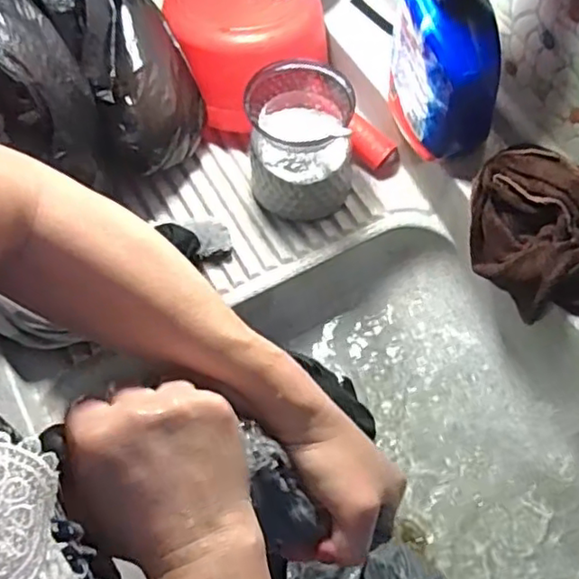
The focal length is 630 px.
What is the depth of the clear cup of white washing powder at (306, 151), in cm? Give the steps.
Opposite edges: (299, 61), (299, 223)
Physical size ≈ 16.2 cm
Size in the image = 223 − 61 = 162 px
Distance = focal length × physical size ÷ size in the image = 630 × 16.2 ÷ 162 = 63.0 cm
